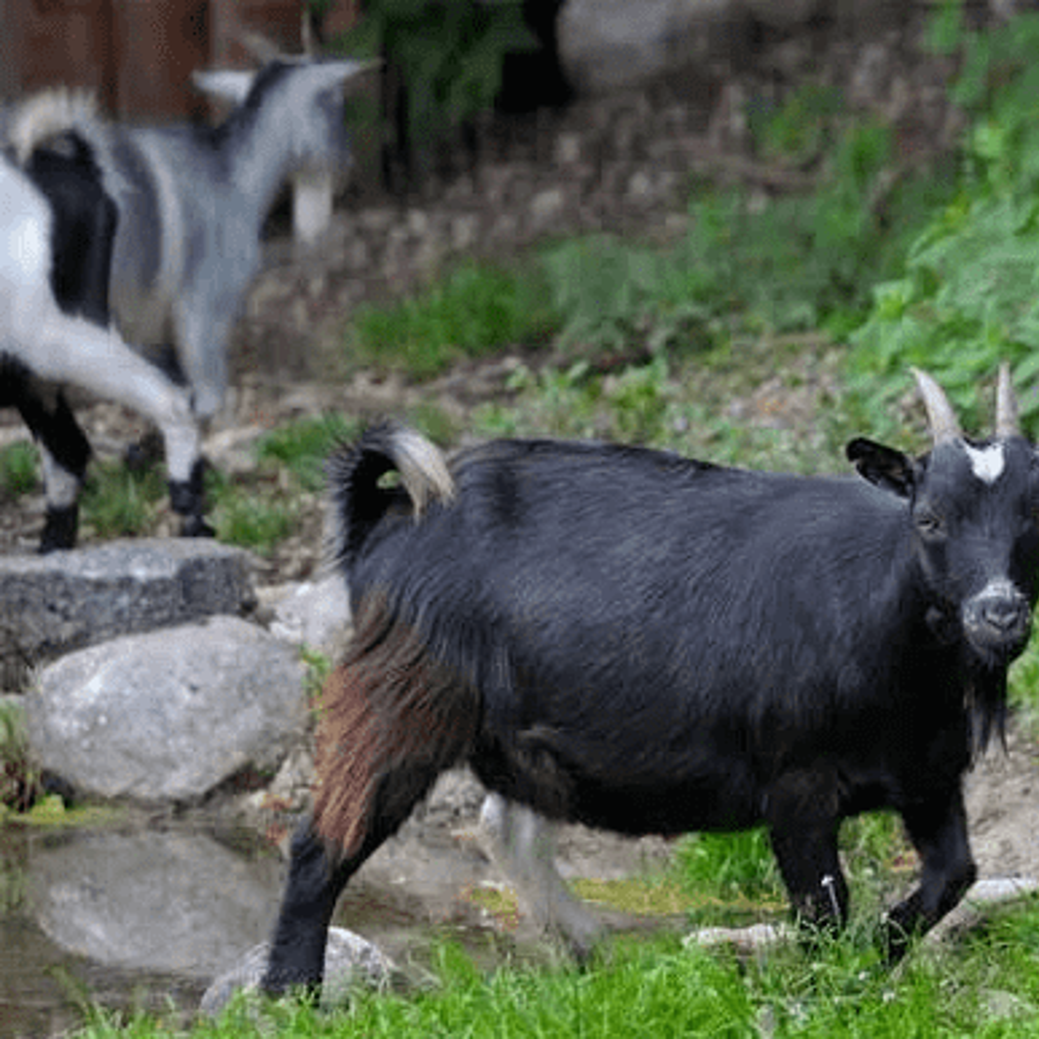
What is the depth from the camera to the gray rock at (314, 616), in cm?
1875.0
